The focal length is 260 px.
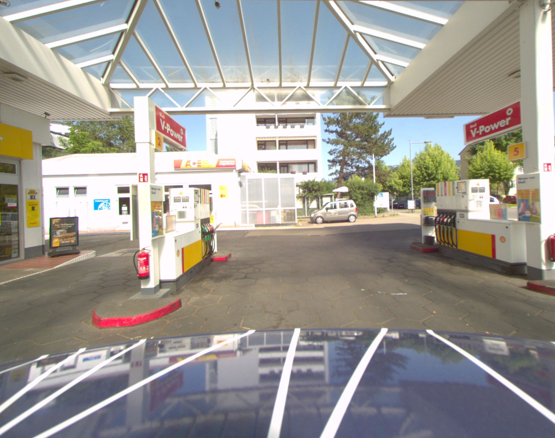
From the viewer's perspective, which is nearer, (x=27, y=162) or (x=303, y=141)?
(x=27, y=162)

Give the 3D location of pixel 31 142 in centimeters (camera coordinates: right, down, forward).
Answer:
(-699, -221, 785)

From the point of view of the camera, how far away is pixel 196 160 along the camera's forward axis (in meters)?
16.0

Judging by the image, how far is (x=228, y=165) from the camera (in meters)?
15.9

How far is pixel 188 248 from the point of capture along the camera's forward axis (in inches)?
216

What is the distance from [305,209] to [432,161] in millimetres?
19362

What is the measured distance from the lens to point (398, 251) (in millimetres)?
8185

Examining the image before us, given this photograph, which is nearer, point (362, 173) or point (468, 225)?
point (468, 225)

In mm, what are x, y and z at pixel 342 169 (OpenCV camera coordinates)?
(7229, -5432, 27513)

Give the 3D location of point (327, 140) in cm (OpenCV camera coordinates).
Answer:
(662, -1008, 3215)

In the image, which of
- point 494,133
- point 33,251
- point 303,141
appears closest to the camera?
point 494,133

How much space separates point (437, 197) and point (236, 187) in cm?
1194

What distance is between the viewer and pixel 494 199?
5.30 m

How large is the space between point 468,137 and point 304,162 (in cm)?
2397

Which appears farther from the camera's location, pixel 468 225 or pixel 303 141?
pixel 303 141

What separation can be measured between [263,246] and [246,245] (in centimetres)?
79

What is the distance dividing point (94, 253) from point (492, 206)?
12.7 metres

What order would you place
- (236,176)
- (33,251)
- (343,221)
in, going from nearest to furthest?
(33,251), (236,176), (343,221)

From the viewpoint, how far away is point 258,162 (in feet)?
95.7

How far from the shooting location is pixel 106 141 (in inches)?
1451

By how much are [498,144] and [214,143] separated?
31147 millimetres

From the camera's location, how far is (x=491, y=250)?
499 cm

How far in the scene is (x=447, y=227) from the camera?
6155 mm
